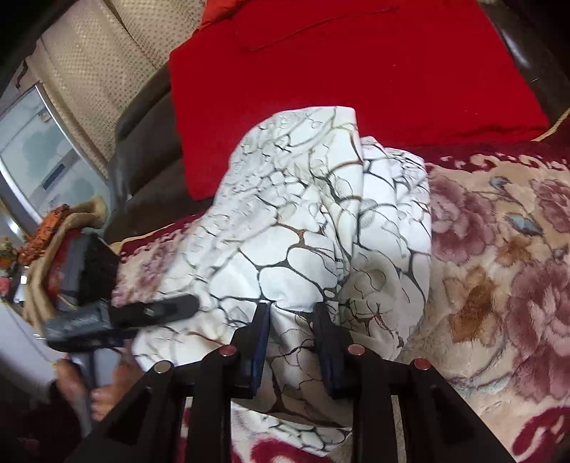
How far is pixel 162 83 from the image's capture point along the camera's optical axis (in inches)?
17.75

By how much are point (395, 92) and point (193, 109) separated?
461mm

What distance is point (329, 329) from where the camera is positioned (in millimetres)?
96

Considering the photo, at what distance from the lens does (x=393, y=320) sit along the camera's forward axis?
4.48 inches

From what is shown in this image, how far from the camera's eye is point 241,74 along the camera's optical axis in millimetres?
368

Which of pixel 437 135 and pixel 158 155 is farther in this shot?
pixel 158 155

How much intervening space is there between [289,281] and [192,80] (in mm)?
590

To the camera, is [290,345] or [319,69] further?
[319,69]

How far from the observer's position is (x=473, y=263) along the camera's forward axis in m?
0.142

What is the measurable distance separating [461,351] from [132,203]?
3.155ft

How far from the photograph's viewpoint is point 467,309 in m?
0.123

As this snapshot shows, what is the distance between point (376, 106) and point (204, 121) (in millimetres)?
386

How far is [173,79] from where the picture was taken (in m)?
0.408

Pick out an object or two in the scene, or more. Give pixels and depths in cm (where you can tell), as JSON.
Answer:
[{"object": "red cushion", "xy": [356, 89], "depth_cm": 31.4}, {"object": "garment", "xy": [302, 232]}, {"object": "floral blanket", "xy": [498, 267]}]

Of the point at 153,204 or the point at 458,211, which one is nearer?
the point at 458,211

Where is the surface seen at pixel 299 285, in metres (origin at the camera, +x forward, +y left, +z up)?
(0.121, -0.006, -0.019)

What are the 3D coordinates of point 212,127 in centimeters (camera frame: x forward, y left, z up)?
(43.4, 17.7, 28.9)

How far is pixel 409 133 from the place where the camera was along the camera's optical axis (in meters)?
0.310
